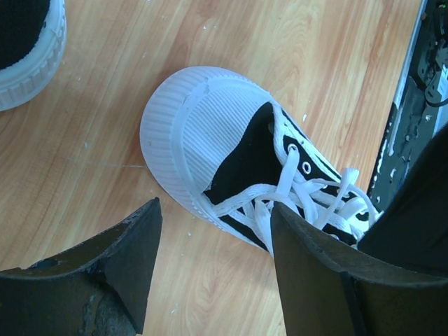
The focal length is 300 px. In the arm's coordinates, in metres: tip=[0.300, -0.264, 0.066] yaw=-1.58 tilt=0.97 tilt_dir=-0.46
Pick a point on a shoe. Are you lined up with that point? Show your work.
Shoe: at (234, 161)
Going straight down, the gripper lands at: (190, 199)
Offset right in the picture ~ 0.025 m
Offset up in the picture ~ 0.021 m
Picture right, in the arm's axes = (cos(yaw), sin(yaw)) = (cos(-1.58), sin(-1.58)) = (-0.009, -1.000)
Picture up, in the arm's axes = (-sin(yaw), cos(yaw)) = (1.000, -0.009)
Move = offset right * picture right + offset up * picture up = 0.025 * (-0.009, -1.000) + 0.021 * (1.000, -0.009) = (0.021, -0.025) m
New position = tip + move = (0.300, -0.264) + (0.021, -0.025) = (0.321, -0.289) m
Length of the move = sqrt(0.021**2 + (-0.025)**2) = 0.033 m
Lined up (within 0.02 m)? 0.033 >= 0.02, so no
